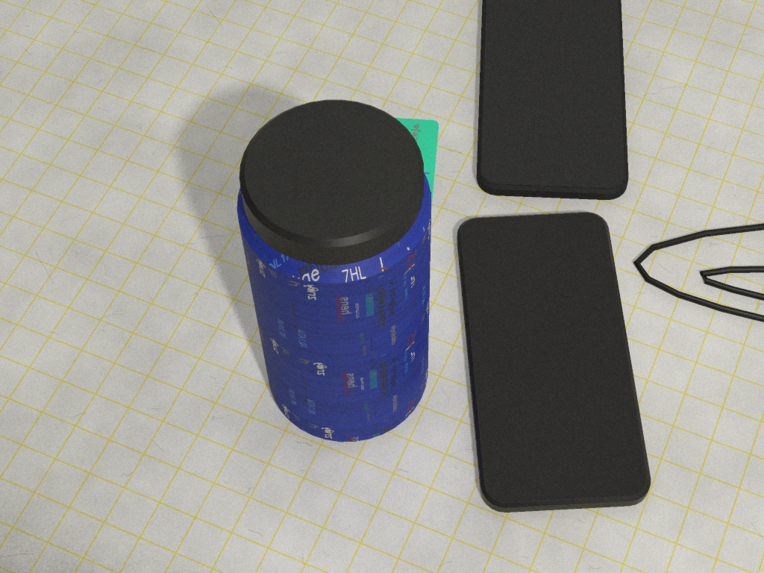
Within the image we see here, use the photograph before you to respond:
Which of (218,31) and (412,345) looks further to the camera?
(218,31)

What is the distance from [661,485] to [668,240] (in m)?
0.122

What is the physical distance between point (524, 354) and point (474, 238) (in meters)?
0.064

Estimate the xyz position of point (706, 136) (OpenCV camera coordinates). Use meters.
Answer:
(0.159, -0.073, 0.660)

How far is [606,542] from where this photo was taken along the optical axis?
0.549 metres

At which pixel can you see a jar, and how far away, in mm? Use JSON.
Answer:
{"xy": [339, 265], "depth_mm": 462}

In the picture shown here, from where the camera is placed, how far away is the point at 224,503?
1.841 ft

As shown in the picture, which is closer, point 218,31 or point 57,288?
point 57,288

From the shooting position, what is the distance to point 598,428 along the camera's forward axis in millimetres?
567

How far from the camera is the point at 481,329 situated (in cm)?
59.4

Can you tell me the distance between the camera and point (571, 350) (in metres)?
0.588

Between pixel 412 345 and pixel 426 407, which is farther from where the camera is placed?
pixel 426 407

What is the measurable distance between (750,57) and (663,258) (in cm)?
13.4

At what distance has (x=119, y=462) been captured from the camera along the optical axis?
22.53 inches

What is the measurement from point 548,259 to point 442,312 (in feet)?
0.178

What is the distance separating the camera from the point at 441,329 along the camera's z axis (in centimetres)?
60.4

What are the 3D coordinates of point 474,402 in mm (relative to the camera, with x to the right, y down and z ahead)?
(39, 50, 576)

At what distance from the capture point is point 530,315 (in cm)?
59.8
